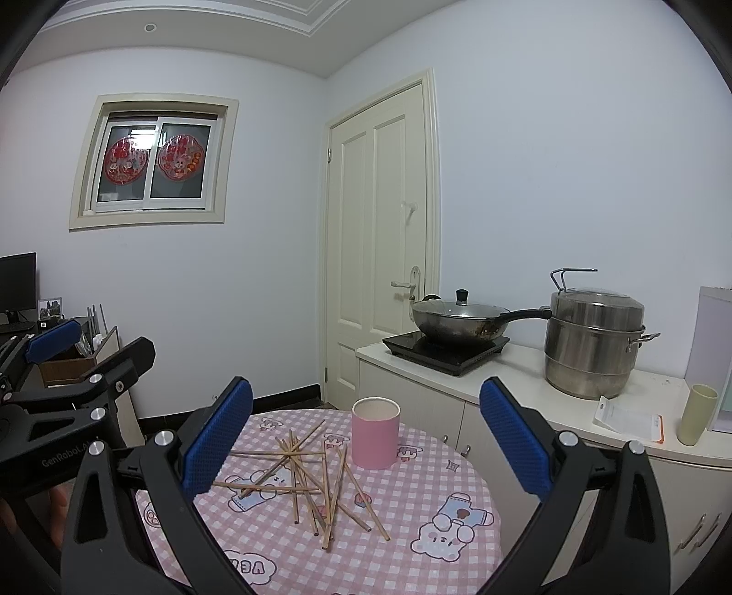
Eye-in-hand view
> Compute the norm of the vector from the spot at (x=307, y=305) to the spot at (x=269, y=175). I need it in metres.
0.92
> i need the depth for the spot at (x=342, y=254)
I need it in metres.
1.74
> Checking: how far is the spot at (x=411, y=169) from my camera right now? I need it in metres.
1.27
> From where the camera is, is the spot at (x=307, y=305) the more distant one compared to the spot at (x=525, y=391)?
yes
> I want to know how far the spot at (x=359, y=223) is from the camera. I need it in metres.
1.59
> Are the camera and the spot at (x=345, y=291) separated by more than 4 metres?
no
